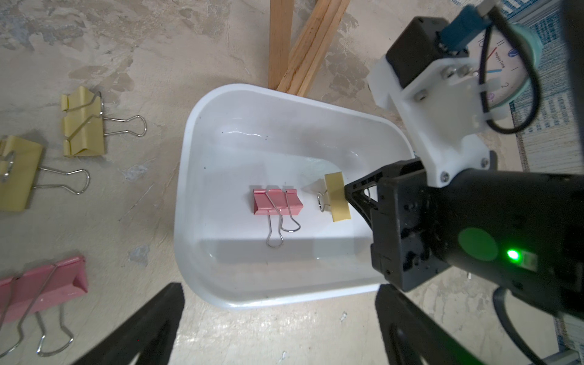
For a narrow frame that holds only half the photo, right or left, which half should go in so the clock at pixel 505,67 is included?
right
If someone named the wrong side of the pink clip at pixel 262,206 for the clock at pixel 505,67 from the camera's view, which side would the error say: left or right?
left
